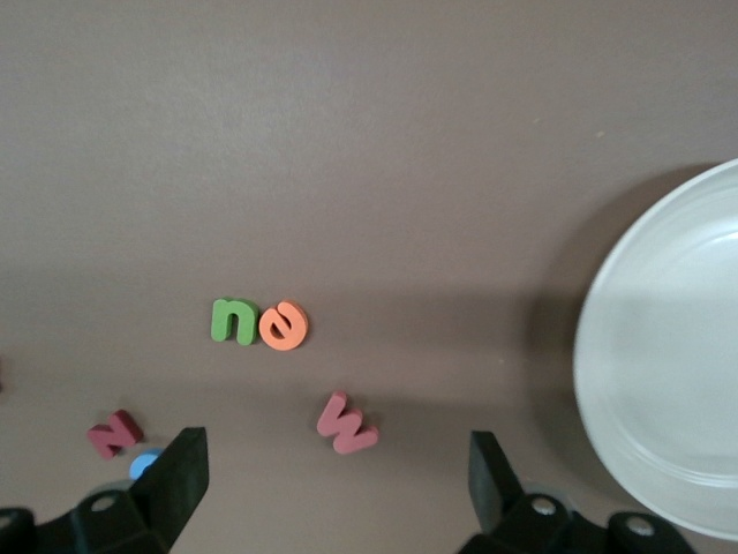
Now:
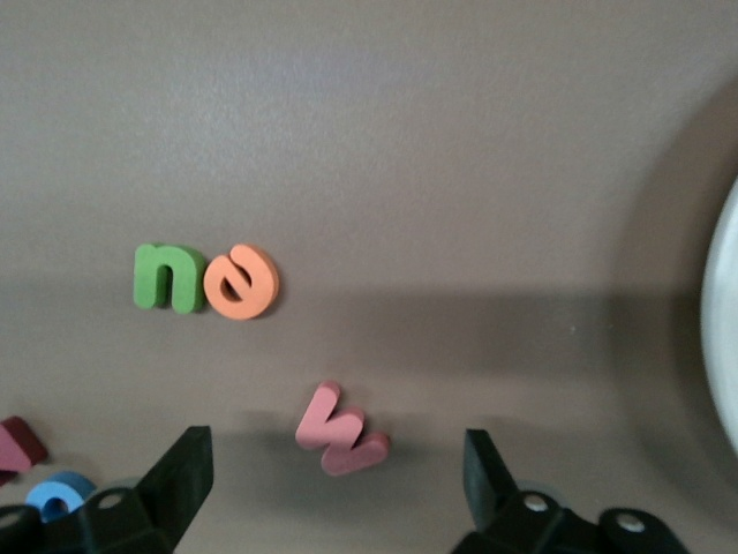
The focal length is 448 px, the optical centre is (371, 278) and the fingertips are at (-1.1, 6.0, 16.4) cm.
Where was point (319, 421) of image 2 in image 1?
[333, 418]
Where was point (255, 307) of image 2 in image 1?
[293, 342]
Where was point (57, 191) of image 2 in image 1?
[159, 258]
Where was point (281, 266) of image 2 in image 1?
[311, 315]
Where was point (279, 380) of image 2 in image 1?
[306, 390]
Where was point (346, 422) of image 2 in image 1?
[350, 418]
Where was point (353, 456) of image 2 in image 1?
[355, 441]
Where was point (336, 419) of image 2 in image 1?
[344, 416]
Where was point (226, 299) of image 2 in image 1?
[273, 337]
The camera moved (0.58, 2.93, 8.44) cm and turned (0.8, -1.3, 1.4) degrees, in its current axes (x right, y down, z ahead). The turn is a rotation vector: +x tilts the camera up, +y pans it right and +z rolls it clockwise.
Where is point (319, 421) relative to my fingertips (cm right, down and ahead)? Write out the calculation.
Match in image 1: (333, 418)
Lens distortion: small
Corrected for the turn = (333, 418) rotated by (-0.8, 1.3, -1.4) degrees = (347, 425)
Disparity in x = 347 - 319 = 28 px
Pixels from centre = 347 - 371 = -24 px
Depth = (focal length * move right - pixels from centre * move ahead) / disparity = (448 * 0.58 - (-24) * 8.44) / 28 = (259.84 - (-202.56)) / 28 = 462.4 / 28 = 16.5 cm
Right of the camera = (x - centre x) * depth / focal length = (319 - 371) * 16.5 / 448 = -1.9 cm
Down from the camera = (y - centre y) * depth / focal length = (421 - 278) * 16.5 / 448 = 5.3 cm
From the fingertips = (right, down, depth) - fingertips = (-1.9, 5.3, 16.5) - (-1.1, 6.0, 16.4) = (-0.8, -0.7, 0.1) cm
Between the fingers? yes
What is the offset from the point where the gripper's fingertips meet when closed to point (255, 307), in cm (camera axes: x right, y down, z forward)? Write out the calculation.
Match in image 1: (293, 342)
Lens distortion: small
Corrected for the turn = (293, 342) rotated by (-0.8, 1.3, -1.4) degrees = (305, 350)
Disparity in x = 305 - 255 = 50 px
Pixels from centre = 305 - 371 = -66 px
Depth = (focal length * move right - pixels from centre * move ahead) / disparity = (448 * 0.58 - (-66) * 8.44) / 50 = (259.84 - (-557.04)) / 50 = 816.88 / 50 = 16.3 cm
Right of the camera = (x - centre x) * depth / focal length = (255 - 371) * 16.3 / 448 = -4.2 cm
Down from the camera = (y - centre y) * depth / focal length = (307 - 278) * 16.3 / 448 = 1.1 cm
From the fingertips = (right, down, depth) - fingertips = (-4.2, 1.1, 16.3) - (-1.1, 6.0, 16.4) = (-3.1, -4.9, -0.1) cm
Between the fingers? no
